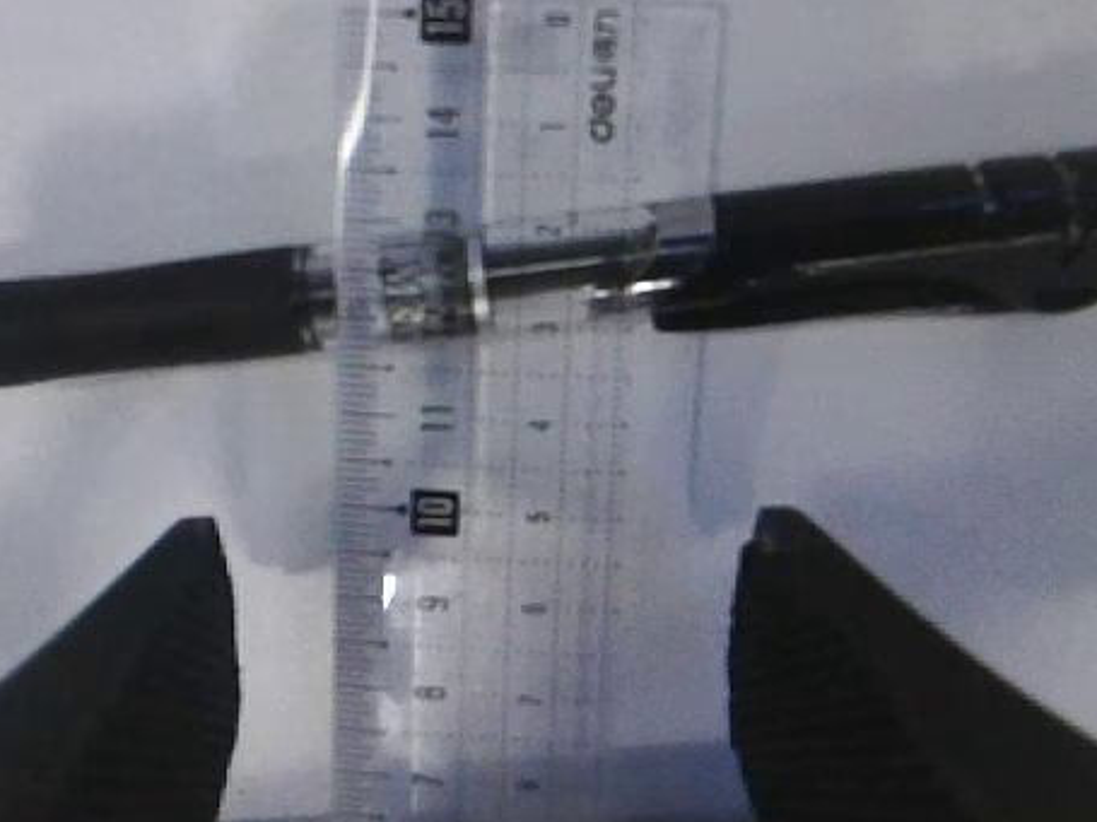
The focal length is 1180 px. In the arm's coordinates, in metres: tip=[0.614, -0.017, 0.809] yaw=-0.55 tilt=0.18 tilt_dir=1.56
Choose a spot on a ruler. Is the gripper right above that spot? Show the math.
Ruler: at (497, 488)
Spot straight below the gripper: (484, 496)
Gap right in the image ≈ 0.002 m
Gap up in the image ≈ 0.001 m
Image right, in the arm's axes = (cos(yaw), sin(yaw)) = (cos(-0.55), sin(-0.55)) = (0.853, -0.523)
Image up, in the arm's axes = (-sin(yaw), cos(yaw)) = (0.523, 0.853)
Move = gap right · image right + gap up · image up = 0.002 · (0.853, -0.523) + 0.001 · (0.523, 0.853) = (0.002, 0.000) m
New position = tip + move = (0.614, -0.017) + (0.002, 0.000) = (0.616, -0.017) m
Distance to move = √(0.002² + 0.000²) = 0.002 m
Lined up (within 0.02 m)? 0.002 < 0.02, so yes
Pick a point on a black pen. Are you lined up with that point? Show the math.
Black pen: at (507, 278)
Spot straight below the gripper: (484, 496)
Gap right in the image ≈ 0.002 m
Gap up in the image ≈ 0.027 m
Image right, in the arm's axes = (cos(yaw), sin(yaw)) = (cos(-0.55), sin(-0.55)) = (0.853, -0.523)
Image up, in the arm's axes = (-sin(yaw), cos(yaw)) = (0.523, 0.853)
Move = gap right · image right + gap up · image up = 0.002 · (0.853, -0.523) + 0.027 · (0.523, 0.853) = (0.016, 0.022) m
New position = tip + move = (0.614, -0.017) + (0.016, 0.022) = (0.630, 0.005) m
Distance to move = √(0.016² + 0.022²) = 0.027 m
Lined up (within 0.02 m)? 0.027 ≥ 0.02, so no
